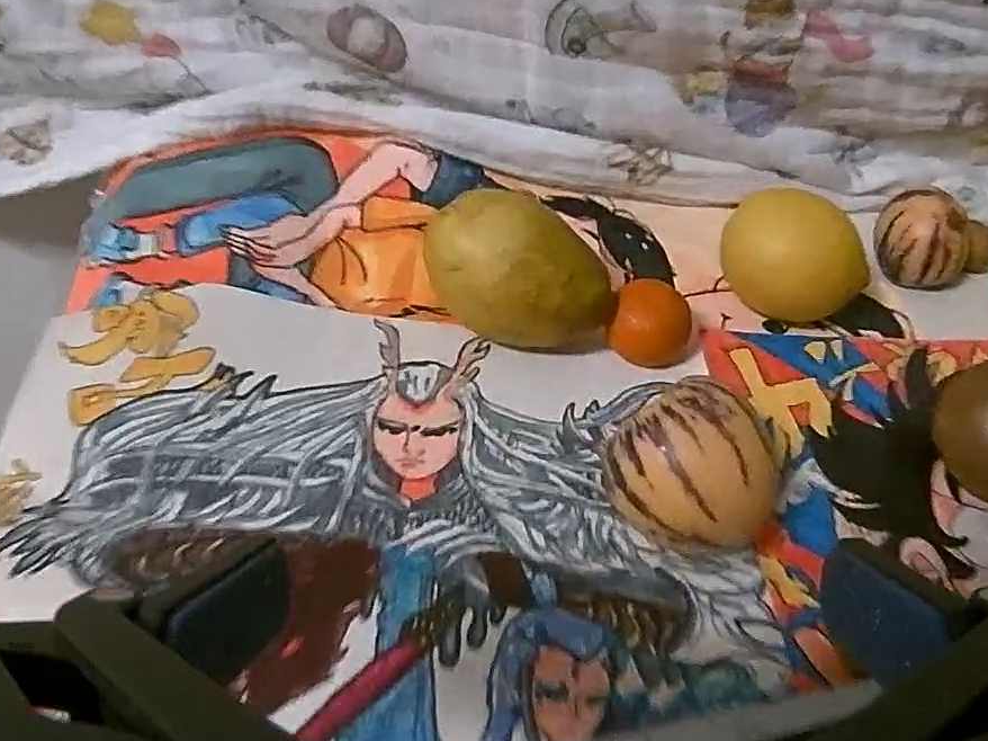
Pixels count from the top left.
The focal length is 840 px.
Operator: Can you tell me if the striped tan melon is too wide for a gripper that opens to 3 cm? Return a boolean.
Robot: True
Operator: To get the striped tan melon to the lemon, which way does it have to go in the frame: down or up?
Robot: Up
Operator: Moving the striped tan melon horizontally to reach the green-yellow mango: right or left?
Robot: Left
Operator: What horizontal direction, left or right, takes the green-yellow mango to the lemon in this picture?
Robot: Right
